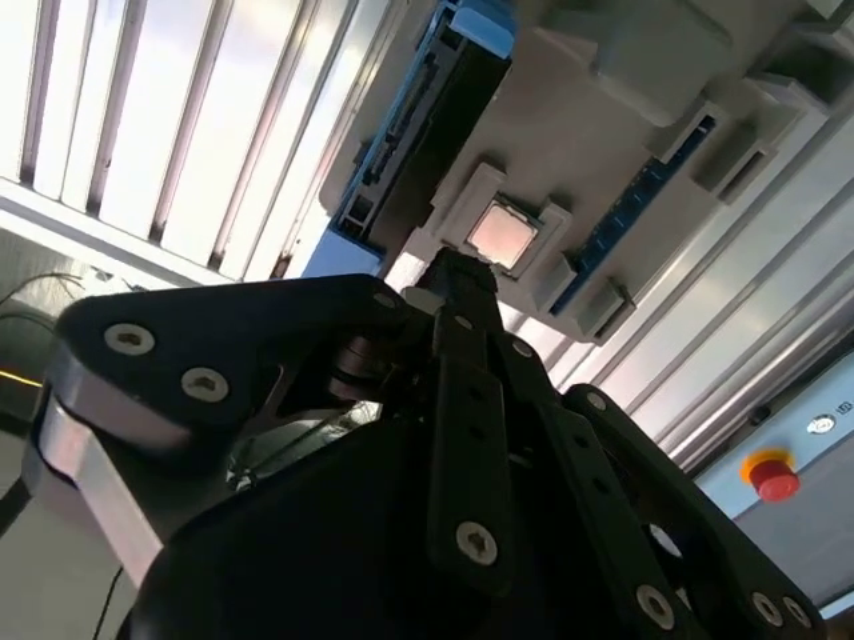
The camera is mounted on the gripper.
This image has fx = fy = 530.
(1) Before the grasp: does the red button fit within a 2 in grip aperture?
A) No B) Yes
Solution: B
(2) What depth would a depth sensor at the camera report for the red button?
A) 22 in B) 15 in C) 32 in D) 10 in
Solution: B
